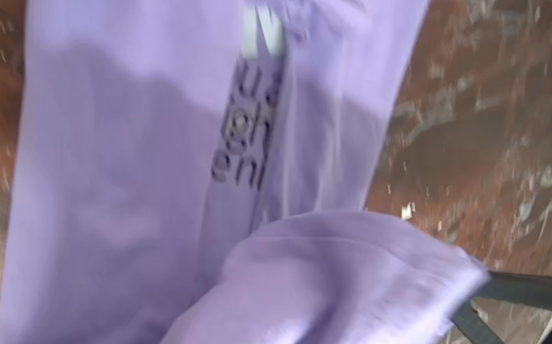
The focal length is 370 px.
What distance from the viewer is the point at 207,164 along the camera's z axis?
0.616ft

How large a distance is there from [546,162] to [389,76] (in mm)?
259

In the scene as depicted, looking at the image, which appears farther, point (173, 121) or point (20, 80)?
point (173, 121)

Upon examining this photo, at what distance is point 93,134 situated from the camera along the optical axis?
0.490 ft

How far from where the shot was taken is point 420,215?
33.3cm

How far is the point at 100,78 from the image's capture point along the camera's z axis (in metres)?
0.147

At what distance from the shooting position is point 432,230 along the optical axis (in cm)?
35.0

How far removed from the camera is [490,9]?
12.54 inches

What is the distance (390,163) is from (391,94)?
0.046 meters

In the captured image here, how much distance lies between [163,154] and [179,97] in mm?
25

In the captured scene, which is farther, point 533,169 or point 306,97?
point 533,169

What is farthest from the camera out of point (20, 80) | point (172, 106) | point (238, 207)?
point (238, 207)

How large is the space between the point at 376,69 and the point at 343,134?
4.0 cm

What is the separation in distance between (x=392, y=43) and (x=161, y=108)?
15.3 cm

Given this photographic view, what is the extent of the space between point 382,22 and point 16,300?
0.238 metres

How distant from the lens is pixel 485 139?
0.362 metres

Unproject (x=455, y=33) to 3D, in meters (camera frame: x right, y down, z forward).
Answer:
(0.109, -0.081, 0.301)

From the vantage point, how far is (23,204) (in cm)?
13.6

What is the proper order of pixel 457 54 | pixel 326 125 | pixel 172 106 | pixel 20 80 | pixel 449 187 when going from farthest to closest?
pixel 449 187 → pixel 457 54 → pixel 326 125 → pixel 172 106 → pixel 20 80

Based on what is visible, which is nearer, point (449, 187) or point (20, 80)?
point (20, 80)

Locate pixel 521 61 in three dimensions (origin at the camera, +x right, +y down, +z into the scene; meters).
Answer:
(0.177, -0.074, 0.362)

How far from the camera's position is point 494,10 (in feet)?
1.053

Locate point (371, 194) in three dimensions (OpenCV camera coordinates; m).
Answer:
(0.061, 0.017, 0.287)
